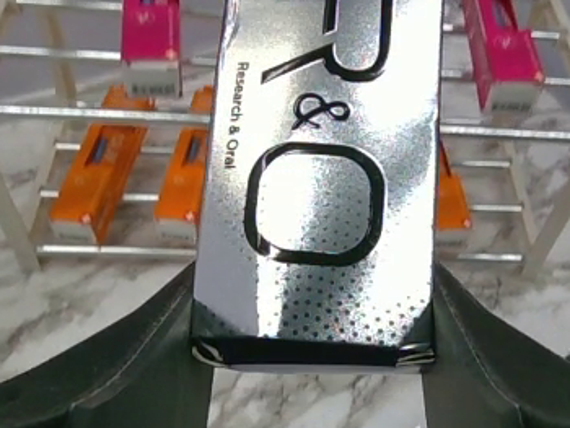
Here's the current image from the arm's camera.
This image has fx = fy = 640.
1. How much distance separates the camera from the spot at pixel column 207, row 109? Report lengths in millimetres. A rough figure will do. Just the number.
607
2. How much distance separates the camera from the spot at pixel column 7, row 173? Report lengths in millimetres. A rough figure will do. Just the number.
635
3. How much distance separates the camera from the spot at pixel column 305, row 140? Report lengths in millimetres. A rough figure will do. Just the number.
130
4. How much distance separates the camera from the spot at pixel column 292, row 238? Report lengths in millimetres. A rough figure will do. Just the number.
123
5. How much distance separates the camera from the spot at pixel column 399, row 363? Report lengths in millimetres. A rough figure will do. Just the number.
116
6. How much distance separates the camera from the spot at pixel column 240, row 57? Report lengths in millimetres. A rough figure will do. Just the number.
138
